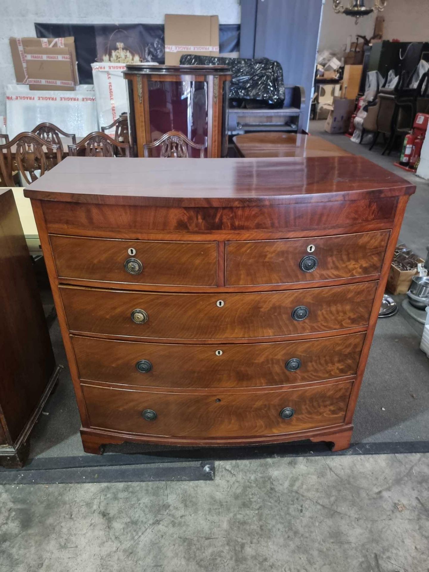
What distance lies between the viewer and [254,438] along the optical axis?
5.63 ft

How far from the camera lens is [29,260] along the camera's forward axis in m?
1.86

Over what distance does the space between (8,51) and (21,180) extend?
2878 mm

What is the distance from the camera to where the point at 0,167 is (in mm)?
3086

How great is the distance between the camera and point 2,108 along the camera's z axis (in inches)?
213

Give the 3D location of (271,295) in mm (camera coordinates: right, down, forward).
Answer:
(197, 35, 1378)

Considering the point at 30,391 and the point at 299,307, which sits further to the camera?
the point at 30,391

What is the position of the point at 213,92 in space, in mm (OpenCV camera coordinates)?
(-8, -1553, 3193)

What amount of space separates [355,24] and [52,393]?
11865mm

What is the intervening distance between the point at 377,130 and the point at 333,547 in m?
7.69

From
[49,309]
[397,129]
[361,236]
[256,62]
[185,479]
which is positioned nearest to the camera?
[361,236]

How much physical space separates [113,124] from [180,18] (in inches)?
83.5

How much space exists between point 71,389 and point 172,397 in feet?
2.83

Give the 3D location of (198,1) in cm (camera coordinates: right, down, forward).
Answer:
(-20, -356, 499)

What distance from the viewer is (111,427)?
5.65ft

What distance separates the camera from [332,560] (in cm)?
145

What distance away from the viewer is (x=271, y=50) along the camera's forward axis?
5141 mm

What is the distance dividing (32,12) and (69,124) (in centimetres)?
135

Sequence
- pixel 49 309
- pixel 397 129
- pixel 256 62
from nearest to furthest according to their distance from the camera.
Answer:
1. pixel 49 309
2. pixel 256 62
3. pixel 397 129

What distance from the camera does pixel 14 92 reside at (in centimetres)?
529

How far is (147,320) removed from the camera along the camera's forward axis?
142 cm

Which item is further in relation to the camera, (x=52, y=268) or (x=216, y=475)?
(x=216, y=475)
